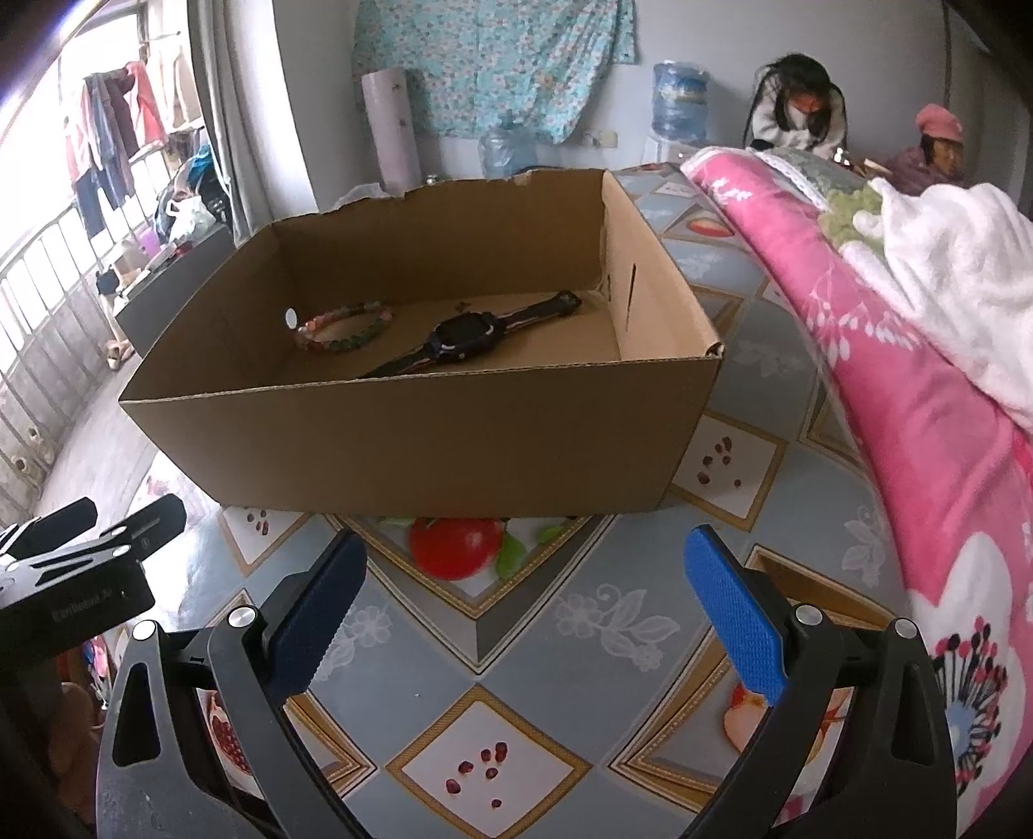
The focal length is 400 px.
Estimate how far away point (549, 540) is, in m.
0.195
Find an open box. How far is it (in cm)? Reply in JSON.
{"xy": [414, 446], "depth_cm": 14.6}
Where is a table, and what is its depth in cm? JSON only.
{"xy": [556, 620], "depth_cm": 16.8}
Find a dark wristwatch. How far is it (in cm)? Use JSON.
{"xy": [467, 337], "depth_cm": 27.4}
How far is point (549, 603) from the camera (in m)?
0.174
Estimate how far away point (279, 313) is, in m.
0.292
